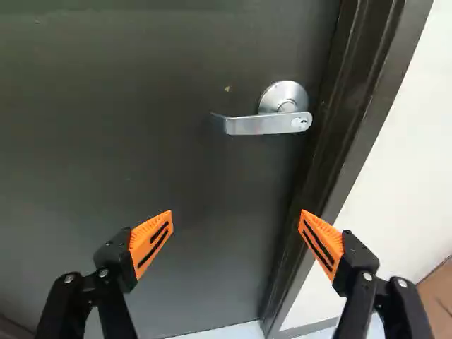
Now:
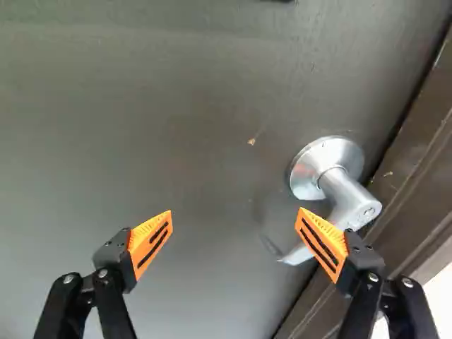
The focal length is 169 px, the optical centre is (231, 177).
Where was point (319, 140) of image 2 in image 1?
[273, 84]
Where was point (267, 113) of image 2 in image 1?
[234, 66]
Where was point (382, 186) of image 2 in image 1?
[321, 113]
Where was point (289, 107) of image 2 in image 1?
[249, 60]
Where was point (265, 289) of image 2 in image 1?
[256, 222]
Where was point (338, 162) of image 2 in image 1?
[288, 98]
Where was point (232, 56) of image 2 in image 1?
[206, 27]
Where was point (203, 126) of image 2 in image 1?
[193, 79]
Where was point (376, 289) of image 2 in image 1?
on the gripper
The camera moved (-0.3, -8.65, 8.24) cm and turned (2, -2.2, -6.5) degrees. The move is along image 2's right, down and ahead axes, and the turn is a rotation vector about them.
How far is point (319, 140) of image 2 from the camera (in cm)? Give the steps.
In image 1: (273, 84)
Lens distortion: small
Corrected for the turn = (273, 84) rotated by (-2, 2.2, 6.5) degrees = (289, 96)
Disparity in y = 96 − 140 = -44 px
Pixels from centre = 96 − 177 = -81 px
Depth = (focal length × move down − pixels from centre × move ahead) / disparity = (169 × (-8.65) − (-81) × 8.24) / (-44) = (-1461.85 − (-667.44)) / (-44) = -794.41 / (-44) = 18.1 cm
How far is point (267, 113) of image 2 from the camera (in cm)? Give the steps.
In image 1: (234, 66)
Lens distortion: small
Corrected for the turn = (234, 66) rotated by (-2, 2.2, 6.5) degrees = (252, 75)
Disparity in y = 75 − 113 = -38 px
Pixels from centre = 75 − 177 = -102 px
Depth = (focal length × move down − pixels from centre × move ahead) / disparity = (169 × (-8.65) − (-102) × 8.24) / (-38) = (-1461.85 − (-840.48)) / (-38) = -621.37 / (-38) = 16.4 cm
